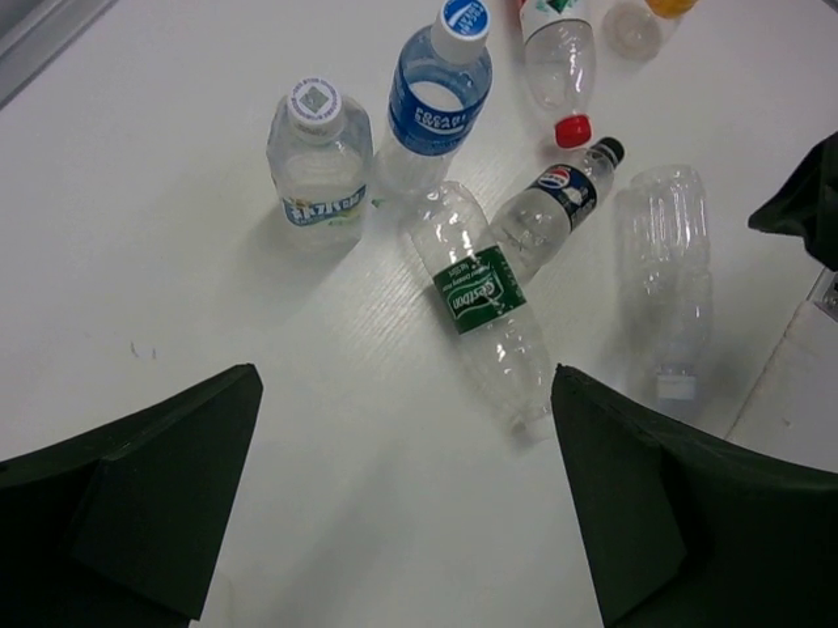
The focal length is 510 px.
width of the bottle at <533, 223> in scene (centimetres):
5.3
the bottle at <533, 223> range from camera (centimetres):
42.5
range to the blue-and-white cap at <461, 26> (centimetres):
27.4
